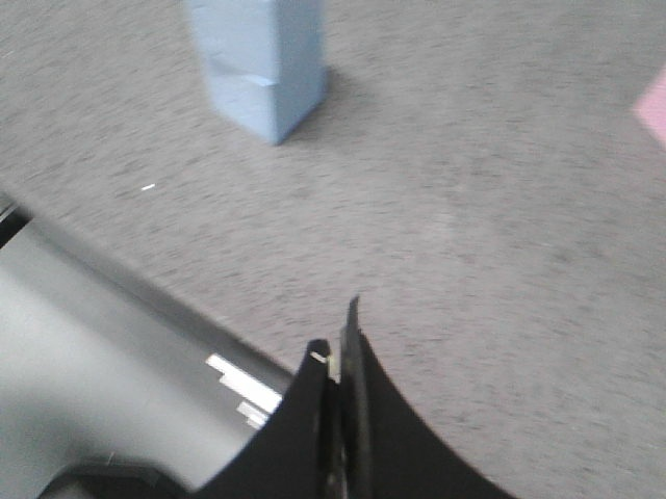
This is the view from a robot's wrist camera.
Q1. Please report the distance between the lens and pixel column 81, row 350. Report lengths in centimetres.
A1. Estimated at 117.0 cm.

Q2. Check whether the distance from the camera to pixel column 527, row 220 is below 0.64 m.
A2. yes

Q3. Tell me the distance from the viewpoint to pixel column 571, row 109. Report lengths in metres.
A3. It's roughly 0.395 m from the lens.

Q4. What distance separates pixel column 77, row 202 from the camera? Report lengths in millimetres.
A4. I'd say 346 mm.

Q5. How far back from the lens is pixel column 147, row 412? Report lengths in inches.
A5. Close to 43.9 in.

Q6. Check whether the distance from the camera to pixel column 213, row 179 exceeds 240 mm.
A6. yes

